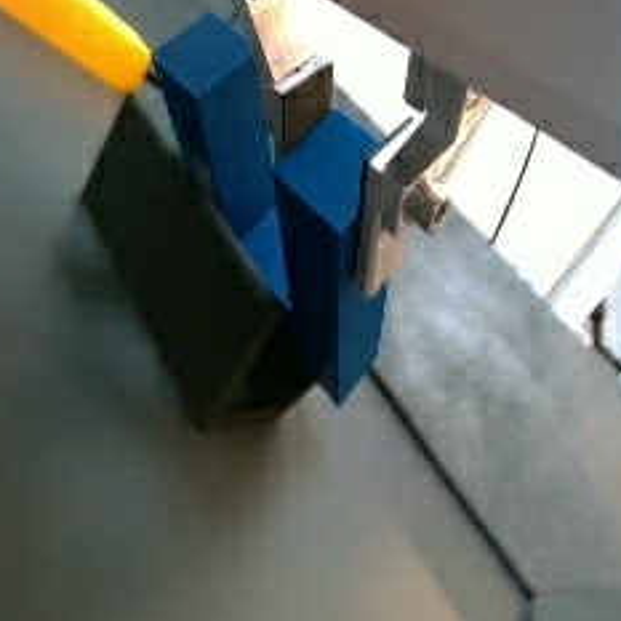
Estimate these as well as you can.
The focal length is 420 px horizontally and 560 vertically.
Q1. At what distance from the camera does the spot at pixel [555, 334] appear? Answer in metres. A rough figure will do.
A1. 0.41

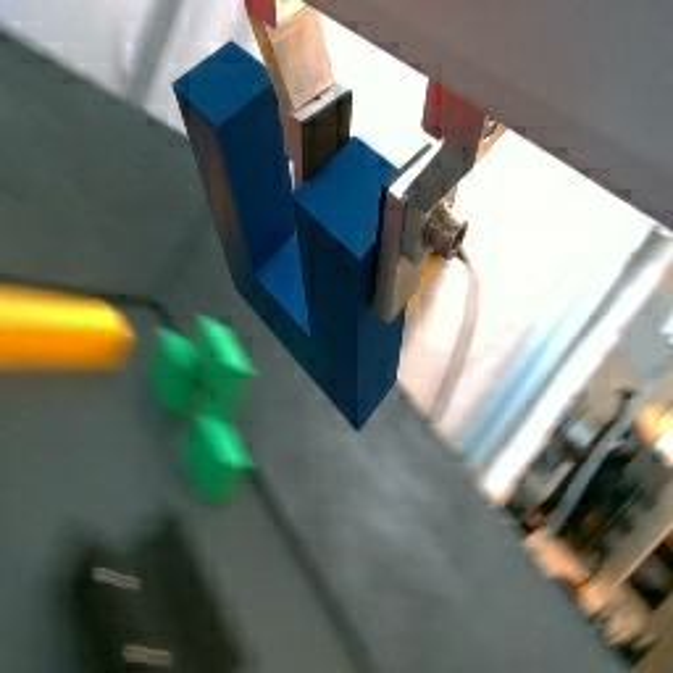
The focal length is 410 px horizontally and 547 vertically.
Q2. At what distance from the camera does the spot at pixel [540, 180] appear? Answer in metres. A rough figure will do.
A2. 0.56

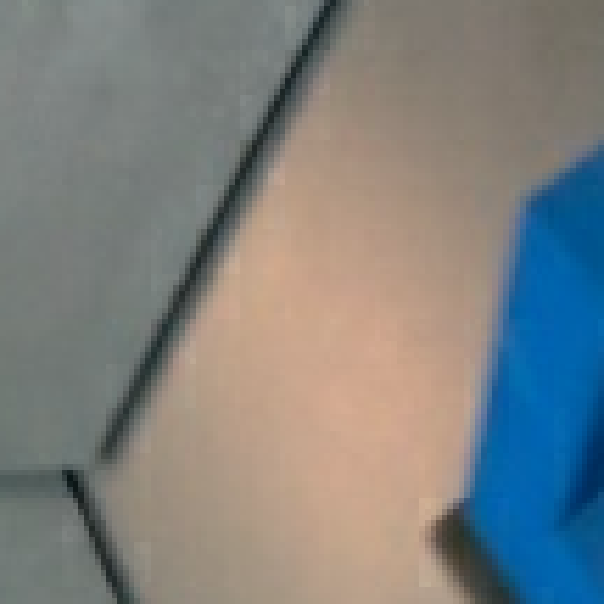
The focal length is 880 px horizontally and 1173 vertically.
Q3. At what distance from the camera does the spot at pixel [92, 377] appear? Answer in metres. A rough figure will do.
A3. 0.39

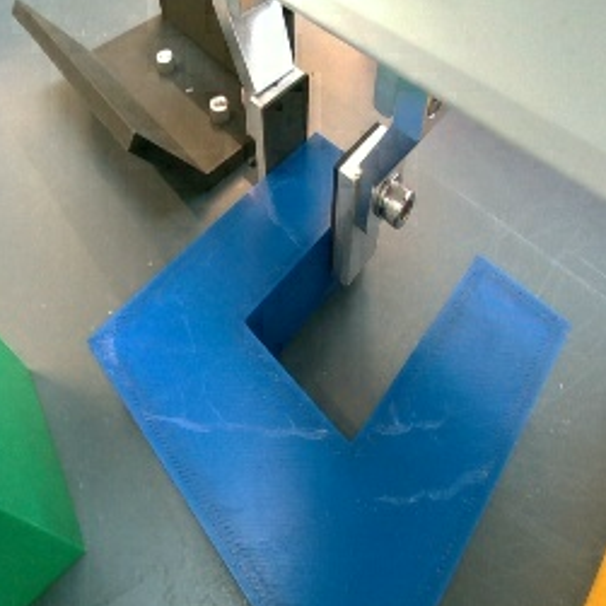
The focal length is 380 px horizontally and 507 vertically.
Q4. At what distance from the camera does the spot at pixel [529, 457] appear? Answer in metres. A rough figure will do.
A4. 0.12

